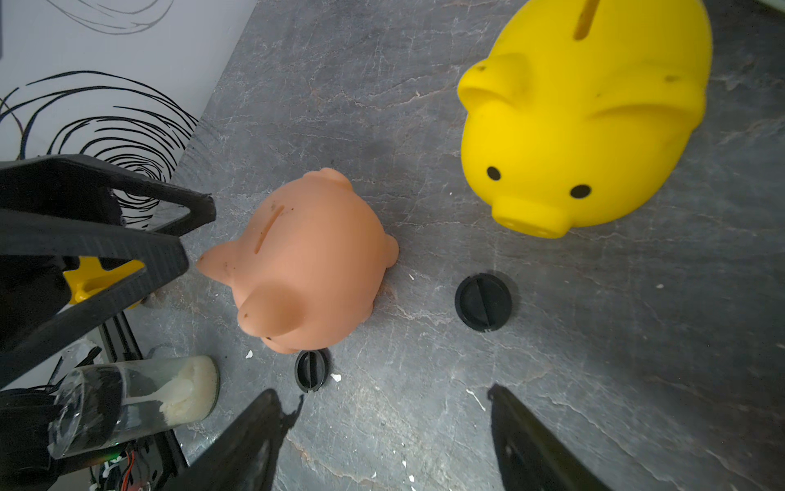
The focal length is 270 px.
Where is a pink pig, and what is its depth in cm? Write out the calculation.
Location: (312, 254)
Opposite edges: (238, 321), (374, 213)
Size in pixels = sqrt((374 - 238)^2 + (321 - 213)^2) = 174 px
Actual size: about 10.0 cm
Distance = focal length * actual size / size in pixels = 270 * 10.0 / 174 = 15.5 cm
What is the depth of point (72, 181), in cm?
15.7
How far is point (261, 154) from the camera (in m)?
0.368
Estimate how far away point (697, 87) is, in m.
0.080
